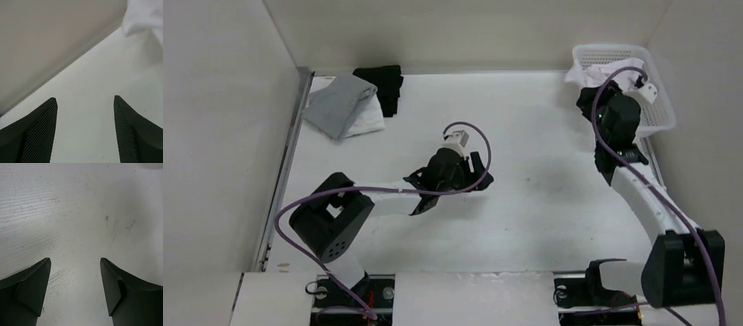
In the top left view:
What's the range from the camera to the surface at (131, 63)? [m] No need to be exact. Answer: 0.45 m
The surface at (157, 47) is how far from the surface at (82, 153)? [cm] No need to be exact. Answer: 27 cm
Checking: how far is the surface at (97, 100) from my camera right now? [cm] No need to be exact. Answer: 47 cm
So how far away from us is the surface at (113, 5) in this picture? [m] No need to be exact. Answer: 0.49 m
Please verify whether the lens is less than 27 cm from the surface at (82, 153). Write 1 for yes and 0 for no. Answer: 0
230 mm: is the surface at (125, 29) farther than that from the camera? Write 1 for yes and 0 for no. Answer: 1
